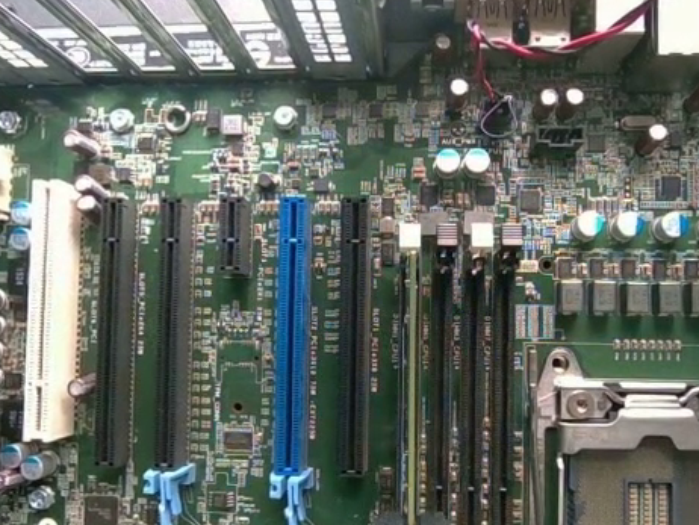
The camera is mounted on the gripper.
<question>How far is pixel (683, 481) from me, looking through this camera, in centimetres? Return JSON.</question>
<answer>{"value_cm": 17.9}</answer>
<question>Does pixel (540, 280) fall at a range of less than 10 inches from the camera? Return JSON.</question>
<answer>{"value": true}</answer>
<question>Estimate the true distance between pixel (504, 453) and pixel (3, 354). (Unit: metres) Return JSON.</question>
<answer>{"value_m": 0.176}</answer>
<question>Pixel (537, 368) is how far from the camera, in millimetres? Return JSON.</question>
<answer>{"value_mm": 191}</answer>
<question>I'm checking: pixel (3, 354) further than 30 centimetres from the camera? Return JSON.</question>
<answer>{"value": false}</answer>
